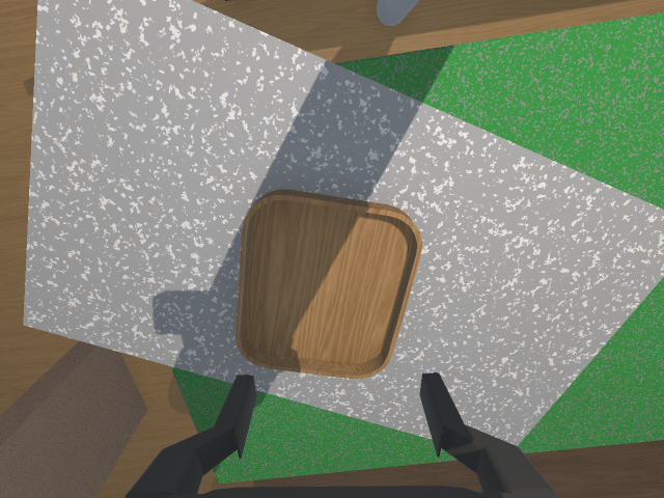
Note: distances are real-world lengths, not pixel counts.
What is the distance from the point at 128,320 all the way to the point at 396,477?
598mm

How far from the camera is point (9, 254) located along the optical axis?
130.0 cm

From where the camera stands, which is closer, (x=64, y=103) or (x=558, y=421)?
(x=64, y=103)

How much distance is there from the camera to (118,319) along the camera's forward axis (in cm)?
41.4

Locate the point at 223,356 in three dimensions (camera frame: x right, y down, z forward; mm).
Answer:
(-139, 138, 437)

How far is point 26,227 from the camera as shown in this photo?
4.127ft

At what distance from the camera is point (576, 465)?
2.169ft

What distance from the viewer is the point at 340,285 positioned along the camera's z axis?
394 millimetres

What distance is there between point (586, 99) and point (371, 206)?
22.5 cm

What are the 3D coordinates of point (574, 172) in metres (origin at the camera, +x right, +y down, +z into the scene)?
(0.248, -0.078, 0.348)

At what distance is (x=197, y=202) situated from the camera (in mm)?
358

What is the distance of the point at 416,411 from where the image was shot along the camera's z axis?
0.48 metres

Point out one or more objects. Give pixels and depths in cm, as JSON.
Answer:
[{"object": "tray", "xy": [324, 283], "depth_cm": 39.3}]

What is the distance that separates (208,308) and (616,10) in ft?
4.58

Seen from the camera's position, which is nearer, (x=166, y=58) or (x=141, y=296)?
(x=166, y=58)

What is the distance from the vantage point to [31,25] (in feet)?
3.32

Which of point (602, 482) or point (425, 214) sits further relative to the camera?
point (602, 482)

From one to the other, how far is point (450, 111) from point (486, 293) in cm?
21.1
